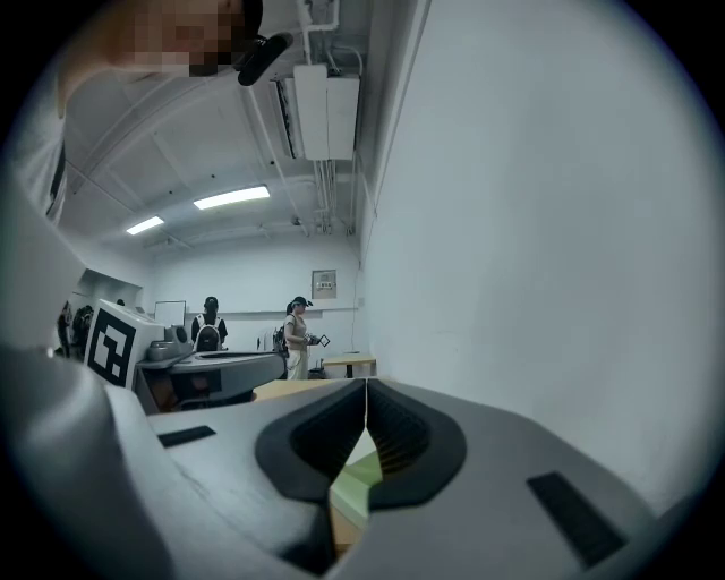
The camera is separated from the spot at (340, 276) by 11 feet.
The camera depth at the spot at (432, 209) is 2 feet.
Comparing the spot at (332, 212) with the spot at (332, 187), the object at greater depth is the spot at (332, 212).
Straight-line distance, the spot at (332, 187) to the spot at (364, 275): 5 feet.
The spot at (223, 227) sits 10 feet from the camera.
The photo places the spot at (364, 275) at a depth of 10 feet.
